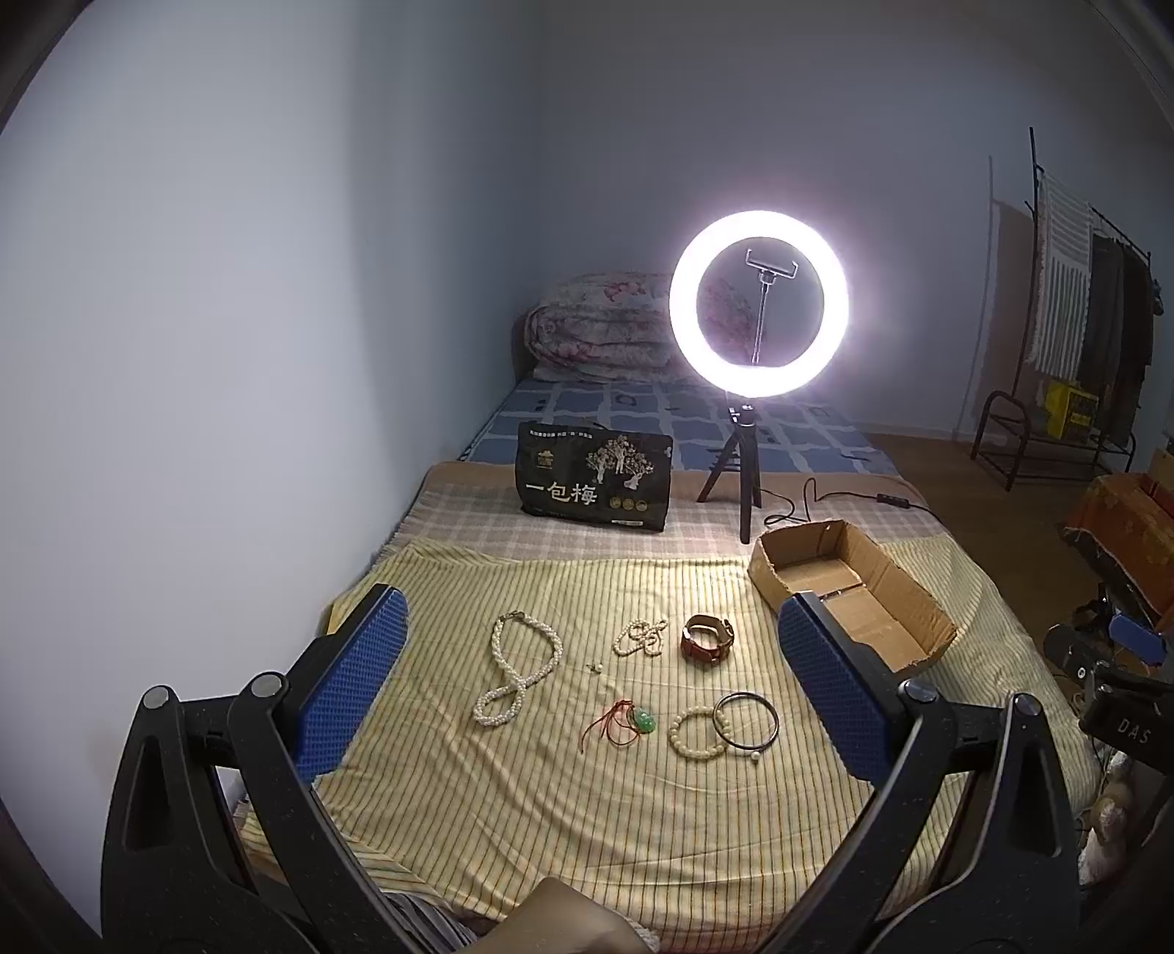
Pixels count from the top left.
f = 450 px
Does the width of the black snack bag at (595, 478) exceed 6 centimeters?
yes
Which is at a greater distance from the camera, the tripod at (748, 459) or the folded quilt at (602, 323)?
the folded quilt
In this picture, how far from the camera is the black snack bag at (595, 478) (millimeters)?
It's roughly 672 millimeters from the lens.
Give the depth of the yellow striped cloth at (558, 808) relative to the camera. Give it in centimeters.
Its depth is about 30.4 centimeters.
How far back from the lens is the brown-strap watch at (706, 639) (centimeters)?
Somewhere near 48.1 centimeters.
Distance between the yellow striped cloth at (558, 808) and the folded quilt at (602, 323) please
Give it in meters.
It's about 1.237 meters.
